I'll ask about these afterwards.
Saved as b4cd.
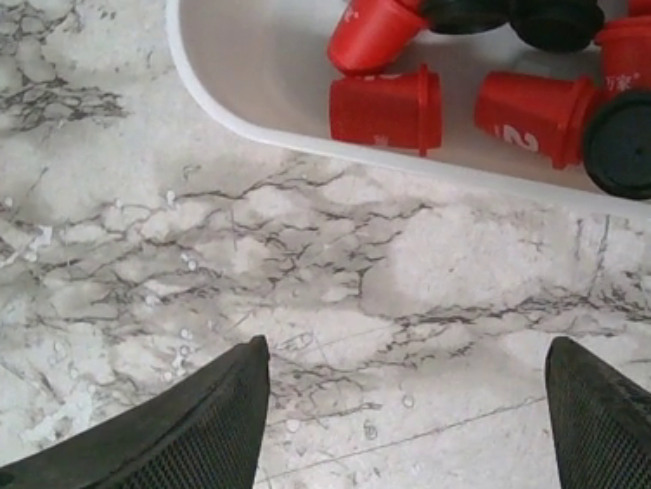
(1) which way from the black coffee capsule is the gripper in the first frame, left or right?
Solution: Left.
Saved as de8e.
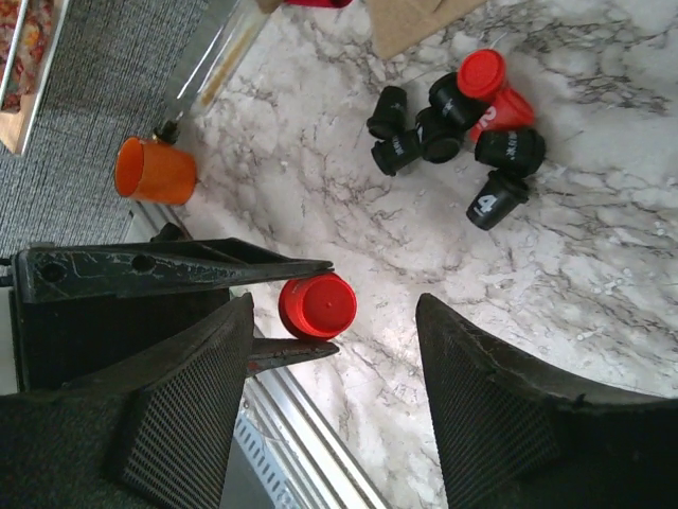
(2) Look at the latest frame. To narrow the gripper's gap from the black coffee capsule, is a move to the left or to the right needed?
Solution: Right.
